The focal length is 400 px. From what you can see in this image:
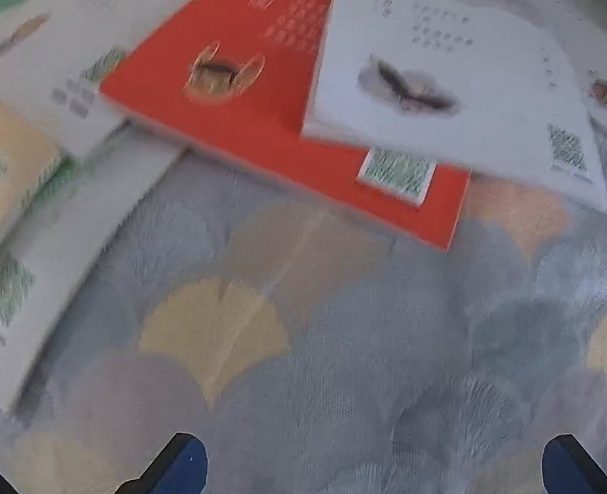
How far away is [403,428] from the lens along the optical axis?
132 mm

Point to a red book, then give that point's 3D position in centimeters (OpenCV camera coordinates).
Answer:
(259,102), at (-2.0, -6.2, 16.5)

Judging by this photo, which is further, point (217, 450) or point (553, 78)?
point (553, 78)

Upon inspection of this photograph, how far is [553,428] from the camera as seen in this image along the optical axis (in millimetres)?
132

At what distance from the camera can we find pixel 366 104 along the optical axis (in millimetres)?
172

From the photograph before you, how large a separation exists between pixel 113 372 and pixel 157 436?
29 mm

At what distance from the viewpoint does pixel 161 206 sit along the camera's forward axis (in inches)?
6.20

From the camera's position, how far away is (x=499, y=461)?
12.7cm

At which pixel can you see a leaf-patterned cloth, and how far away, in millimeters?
[376,357], 141 millimeters

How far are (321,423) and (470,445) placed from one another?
0.059 metres

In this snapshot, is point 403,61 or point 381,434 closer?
point 381,434

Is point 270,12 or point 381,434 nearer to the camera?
point 381,434

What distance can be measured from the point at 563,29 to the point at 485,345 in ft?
0.890

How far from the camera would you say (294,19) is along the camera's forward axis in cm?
18.6

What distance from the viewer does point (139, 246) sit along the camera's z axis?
151 mm

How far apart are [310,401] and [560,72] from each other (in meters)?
0.253

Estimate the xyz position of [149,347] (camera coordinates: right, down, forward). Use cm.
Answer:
(-5.8, 3.5, 13.8)

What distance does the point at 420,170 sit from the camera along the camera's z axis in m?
0.167

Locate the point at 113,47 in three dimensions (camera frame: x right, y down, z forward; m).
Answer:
(-0.097, -0.102, 0.166)
